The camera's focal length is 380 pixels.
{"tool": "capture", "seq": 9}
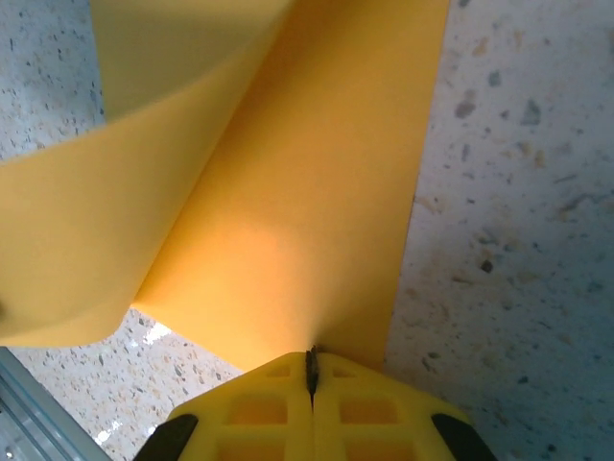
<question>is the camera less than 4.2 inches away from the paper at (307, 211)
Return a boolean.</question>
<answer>True</answer>
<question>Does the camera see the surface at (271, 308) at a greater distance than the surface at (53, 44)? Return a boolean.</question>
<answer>False</answer>
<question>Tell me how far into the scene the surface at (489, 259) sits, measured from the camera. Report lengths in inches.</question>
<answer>2.6</answer>
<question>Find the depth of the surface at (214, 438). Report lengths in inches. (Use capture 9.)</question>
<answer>2.3</answer>
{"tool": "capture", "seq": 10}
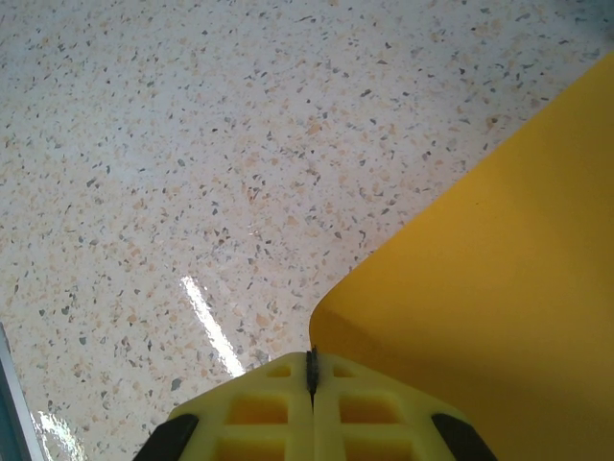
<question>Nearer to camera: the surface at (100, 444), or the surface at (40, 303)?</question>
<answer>surface at (100, 444)</answer>
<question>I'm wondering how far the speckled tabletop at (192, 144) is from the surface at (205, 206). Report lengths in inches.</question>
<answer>1.2</answer>
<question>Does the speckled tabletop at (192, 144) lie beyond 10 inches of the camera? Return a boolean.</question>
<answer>False</answer>
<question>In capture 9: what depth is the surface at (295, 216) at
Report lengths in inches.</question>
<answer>3.3</answer>
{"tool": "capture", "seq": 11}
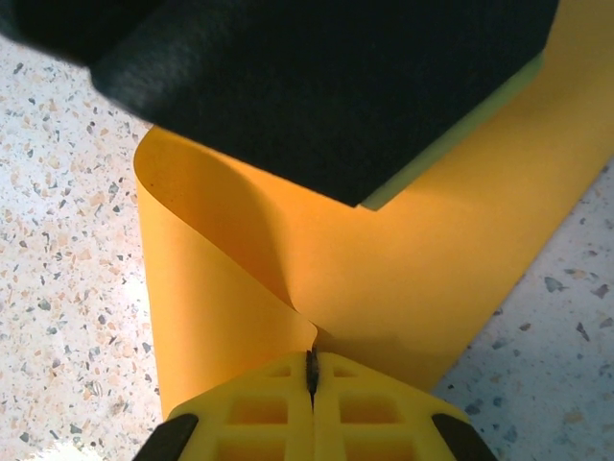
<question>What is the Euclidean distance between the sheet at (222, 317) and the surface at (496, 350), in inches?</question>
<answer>2.6</answer>
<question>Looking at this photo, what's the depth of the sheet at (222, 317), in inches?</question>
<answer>3.7</answer>
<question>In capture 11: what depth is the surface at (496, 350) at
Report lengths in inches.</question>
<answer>3.5</answer>
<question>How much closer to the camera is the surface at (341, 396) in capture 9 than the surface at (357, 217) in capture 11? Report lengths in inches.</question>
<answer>1.0</answer>
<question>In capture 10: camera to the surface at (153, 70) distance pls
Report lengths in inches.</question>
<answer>7.0</answer>
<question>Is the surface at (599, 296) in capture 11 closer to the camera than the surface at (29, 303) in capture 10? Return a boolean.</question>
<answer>True</answer>
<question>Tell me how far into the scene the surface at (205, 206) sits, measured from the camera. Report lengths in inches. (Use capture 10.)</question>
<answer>6.1</answer>
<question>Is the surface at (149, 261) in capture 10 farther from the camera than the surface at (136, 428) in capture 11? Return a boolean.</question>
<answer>True</answer>
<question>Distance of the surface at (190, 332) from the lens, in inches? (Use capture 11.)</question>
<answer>3.7</answer>
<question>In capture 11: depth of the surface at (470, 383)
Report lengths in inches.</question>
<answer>3.5</answer>
